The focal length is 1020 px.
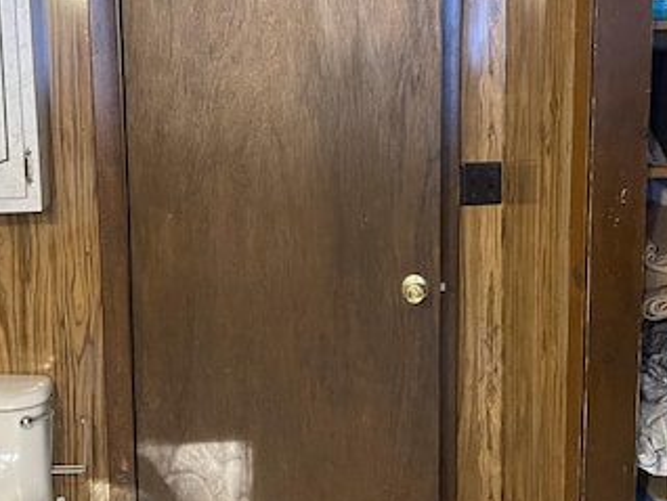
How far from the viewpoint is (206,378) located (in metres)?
2.44

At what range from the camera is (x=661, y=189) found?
2291 mm

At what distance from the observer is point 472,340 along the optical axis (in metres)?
2.52

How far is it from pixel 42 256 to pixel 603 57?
4.37 feet

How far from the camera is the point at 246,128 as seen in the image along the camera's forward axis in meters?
2.31

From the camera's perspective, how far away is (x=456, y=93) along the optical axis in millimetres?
2369

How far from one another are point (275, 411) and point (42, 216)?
2.32ft

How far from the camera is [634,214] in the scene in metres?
1.97

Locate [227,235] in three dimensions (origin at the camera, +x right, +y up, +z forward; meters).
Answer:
(-0.24, 0.03, 2.37)

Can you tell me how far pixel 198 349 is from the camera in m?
2.43

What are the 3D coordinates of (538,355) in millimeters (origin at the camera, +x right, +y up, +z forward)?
(453, -231, 2265)

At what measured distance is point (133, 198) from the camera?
236 cm

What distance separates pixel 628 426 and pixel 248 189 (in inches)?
38.2

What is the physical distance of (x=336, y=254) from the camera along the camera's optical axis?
2371mm

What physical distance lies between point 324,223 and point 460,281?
1.25ft

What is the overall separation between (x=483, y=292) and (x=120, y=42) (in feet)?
3.41

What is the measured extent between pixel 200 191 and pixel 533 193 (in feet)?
2.47

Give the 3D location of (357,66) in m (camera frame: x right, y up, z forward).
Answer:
(0.05, 0.42, 2.29)
